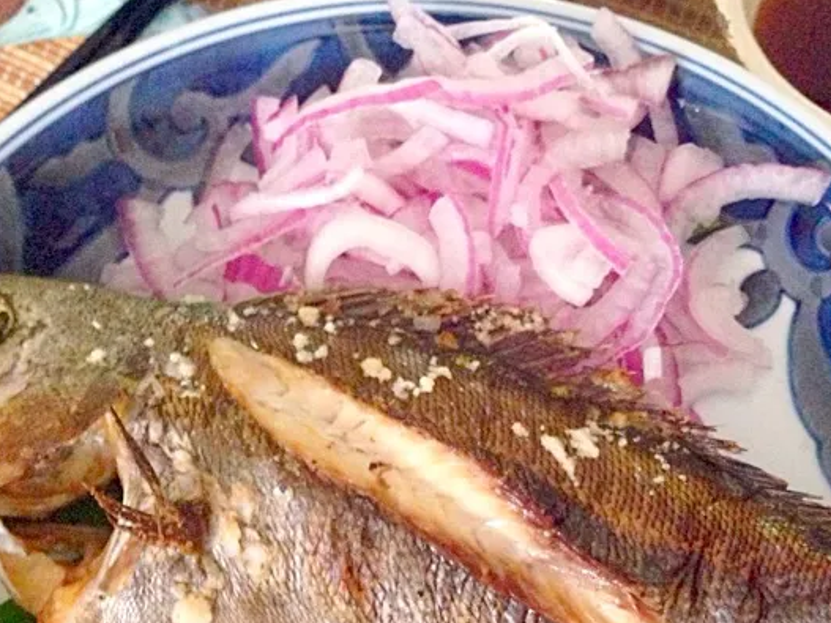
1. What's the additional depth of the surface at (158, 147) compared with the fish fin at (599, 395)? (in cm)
5.5
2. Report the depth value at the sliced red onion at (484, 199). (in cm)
39.2
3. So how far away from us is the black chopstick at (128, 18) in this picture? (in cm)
42.4
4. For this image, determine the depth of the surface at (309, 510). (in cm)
32.4
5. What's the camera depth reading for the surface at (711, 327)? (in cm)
38.1
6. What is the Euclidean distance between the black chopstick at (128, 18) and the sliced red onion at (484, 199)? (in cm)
10.8
